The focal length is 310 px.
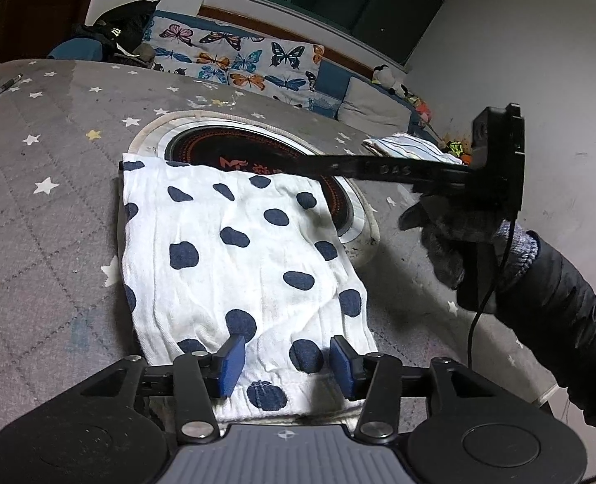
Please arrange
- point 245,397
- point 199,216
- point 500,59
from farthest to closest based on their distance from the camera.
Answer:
point 500,59 > point 199,216 > point 245,397

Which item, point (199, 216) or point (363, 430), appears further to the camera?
point (199, 216)

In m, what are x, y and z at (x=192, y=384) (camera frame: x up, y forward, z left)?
(-0.040, 0.077, 0.030)

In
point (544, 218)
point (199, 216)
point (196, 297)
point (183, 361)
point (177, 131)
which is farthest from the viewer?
point (544, 218)

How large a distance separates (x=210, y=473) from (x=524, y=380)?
1.398ft

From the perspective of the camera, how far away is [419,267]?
0.35 m

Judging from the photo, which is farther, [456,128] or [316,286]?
[456,128]

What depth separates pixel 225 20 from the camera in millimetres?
1737

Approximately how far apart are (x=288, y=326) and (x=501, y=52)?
2.76 m

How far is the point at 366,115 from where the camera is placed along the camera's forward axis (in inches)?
79.92

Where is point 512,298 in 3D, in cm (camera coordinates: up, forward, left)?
(-4.8, 23.6, -20.3)

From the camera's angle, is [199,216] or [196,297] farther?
[199,216]

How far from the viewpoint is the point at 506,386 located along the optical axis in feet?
0.87

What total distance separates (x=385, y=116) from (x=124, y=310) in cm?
228.0

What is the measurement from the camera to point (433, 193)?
21.8cm

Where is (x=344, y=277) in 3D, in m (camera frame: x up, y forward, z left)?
(-0.024, 0.214, -0.032)

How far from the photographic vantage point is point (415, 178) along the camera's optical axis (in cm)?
21.5

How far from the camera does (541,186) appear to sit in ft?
4.91

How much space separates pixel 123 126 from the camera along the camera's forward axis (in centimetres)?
29.8

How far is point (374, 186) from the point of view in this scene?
47.4 cm

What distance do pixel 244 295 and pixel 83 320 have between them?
9.7 centimetres

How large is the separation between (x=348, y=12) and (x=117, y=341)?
3.09 meters

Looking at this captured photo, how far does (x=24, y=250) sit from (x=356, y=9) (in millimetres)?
3104
